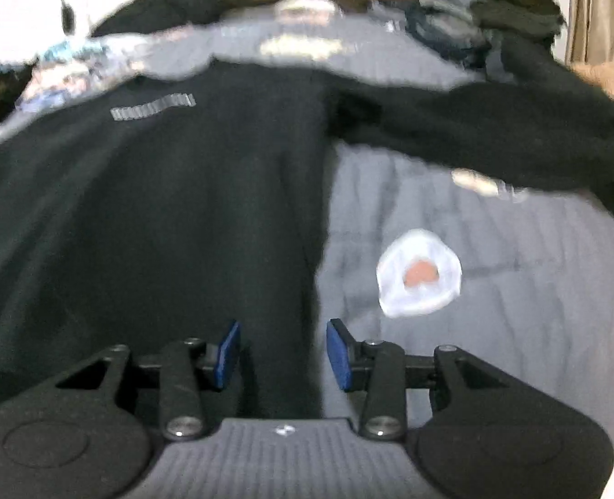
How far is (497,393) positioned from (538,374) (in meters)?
0.150

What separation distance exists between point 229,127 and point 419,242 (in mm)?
218

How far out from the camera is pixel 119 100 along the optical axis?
47.4 cm

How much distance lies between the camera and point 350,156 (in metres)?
0.340

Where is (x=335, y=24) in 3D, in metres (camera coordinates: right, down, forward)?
(0.115, -0.798, 1.015)

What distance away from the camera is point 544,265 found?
8.92 inches

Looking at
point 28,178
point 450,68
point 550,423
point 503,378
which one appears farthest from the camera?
point 450,68

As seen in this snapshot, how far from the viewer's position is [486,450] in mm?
48

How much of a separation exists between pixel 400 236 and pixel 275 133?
153mm

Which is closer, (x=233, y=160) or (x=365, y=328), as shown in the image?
(x=365, y=328)

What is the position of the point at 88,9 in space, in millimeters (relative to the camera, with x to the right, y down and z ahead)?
(-1242, -1408, 1288)

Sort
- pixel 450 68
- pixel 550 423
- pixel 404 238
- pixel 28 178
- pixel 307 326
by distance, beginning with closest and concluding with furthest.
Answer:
1. pixel 550 423
2. pixel 307 326
3. pixel 404 238
4. pixel 28 178
5. pixel 450 68

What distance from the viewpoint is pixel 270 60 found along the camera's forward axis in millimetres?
658

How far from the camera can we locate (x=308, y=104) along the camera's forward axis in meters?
0.328

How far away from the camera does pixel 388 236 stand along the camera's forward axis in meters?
0.255

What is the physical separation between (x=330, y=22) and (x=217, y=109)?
3.317 ft

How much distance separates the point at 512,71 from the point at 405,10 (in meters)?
0.733

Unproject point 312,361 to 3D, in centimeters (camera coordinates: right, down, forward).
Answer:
(0.3, 5.6, 16.5)

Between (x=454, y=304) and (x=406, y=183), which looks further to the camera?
(x=406, y=183)

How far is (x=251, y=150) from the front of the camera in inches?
11.59

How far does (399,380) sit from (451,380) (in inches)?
0.53

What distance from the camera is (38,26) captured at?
4.122 ft

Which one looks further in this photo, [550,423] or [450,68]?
[450,68]
